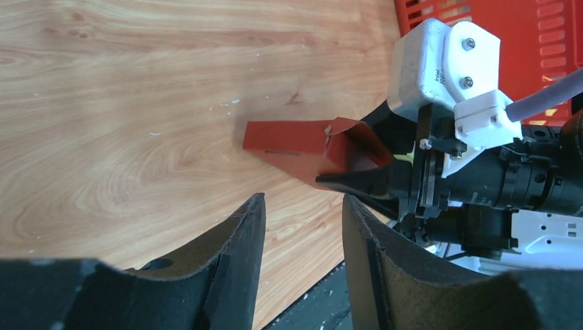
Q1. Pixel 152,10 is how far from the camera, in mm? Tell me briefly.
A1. Pixel 152,10 appears at a camera distance of 242 millimeters.

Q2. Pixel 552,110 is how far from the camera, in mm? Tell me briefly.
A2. Pixel 552,110 appears at a camera distance of 407 millimeters.

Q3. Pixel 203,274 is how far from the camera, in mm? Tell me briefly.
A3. Pixel 203,274 appears at a camera distance of 64 millimeters.

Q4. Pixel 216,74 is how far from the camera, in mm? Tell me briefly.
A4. Pixel 216,74 appears at a camera distance of 281 millimeters.

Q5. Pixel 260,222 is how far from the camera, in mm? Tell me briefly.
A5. Pixel 260,222 appears at a camera distance of 126 millimeters.

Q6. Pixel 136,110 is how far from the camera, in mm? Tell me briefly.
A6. Pixel 136,110 appears at a camera distance of 234 millimeters.

